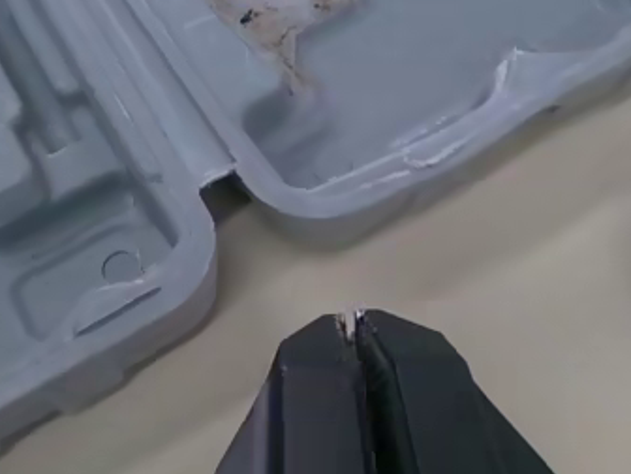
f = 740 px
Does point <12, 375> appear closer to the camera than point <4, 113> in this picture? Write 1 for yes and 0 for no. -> 1
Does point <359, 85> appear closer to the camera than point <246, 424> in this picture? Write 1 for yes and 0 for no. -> 0
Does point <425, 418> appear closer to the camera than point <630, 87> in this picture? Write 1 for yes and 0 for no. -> 1
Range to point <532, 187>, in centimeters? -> about 15.9 cm
